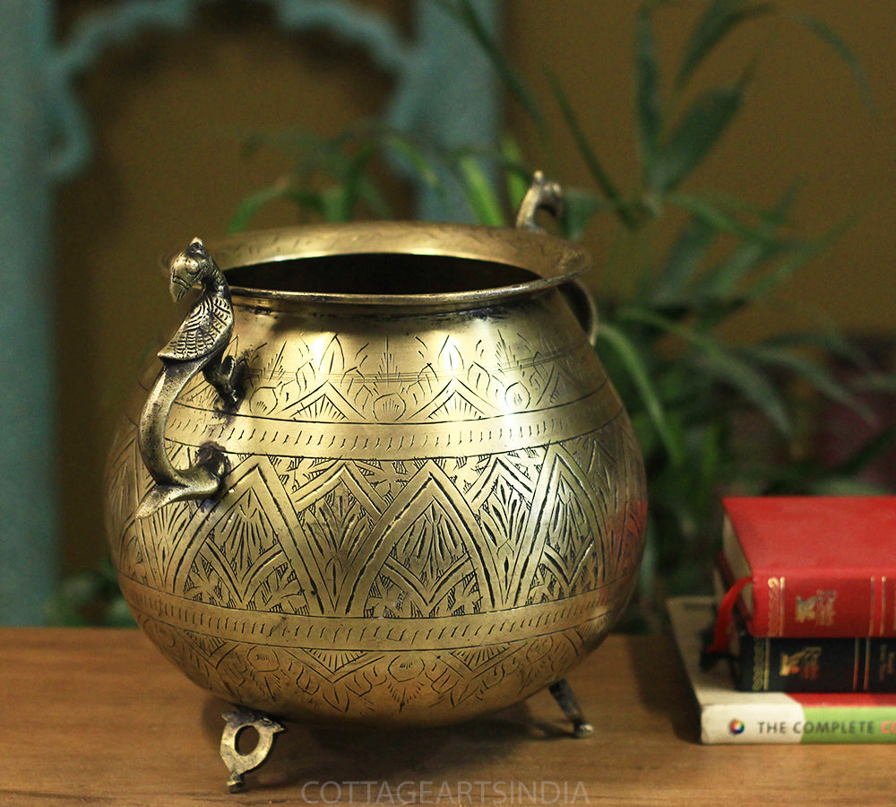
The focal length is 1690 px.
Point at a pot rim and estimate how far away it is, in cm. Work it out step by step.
Position in the image: (404, 239)
Endpoints: (168, 261), (590, 261)
Size in the image = 590 - 168 = 422 px
Physical size: about 20.7 cm
Distance from the camera = focal length * physical size / size in the image = 1690 * 20.7 / 422 = 82.9 cm
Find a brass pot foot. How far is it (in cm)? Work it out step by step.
Position in the image: (256, 752)
Endpoints: (230, 792), (254, 711)
Size in the image = sqrt((254 - 230)^2 + (792 - 711)^2) = 84 px
Physical size: about 3.7 cm
Distance from the camera = focal length * physical size / size in the image = 1690 * 3.7 / 84 = 74.4 cm
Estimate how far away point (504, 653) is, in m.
0.704
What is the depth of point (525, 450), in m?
0.705
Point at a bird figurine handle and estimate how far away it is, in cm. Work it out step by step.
Position in the image: (179, 370)
Endpoints: (168, 502), (201, 241)
Size in the image = sqrt((201 - 168)^2 + (502 - 241)^2) = 263 px
Physical size: about 10.7 cm
Distance from the camera = focal length * physical size / size in the image = 1690 * 10.7 / 263 = 68.8 cm
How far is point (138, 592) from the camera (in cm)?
73.0
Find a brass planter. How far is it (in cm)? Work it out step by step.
Position in the image: (381, 474)
Endpoints: (130, 604), (600, 367)
Size in the image = sqrt((600 - 130)^2 + (604 - 367)^2) = 526 px
Physical size: about 22.0 cm
Distance from the camera = focal length * physical size / size in the image = 1690 * 22.0 / 526 = 70.7 cm
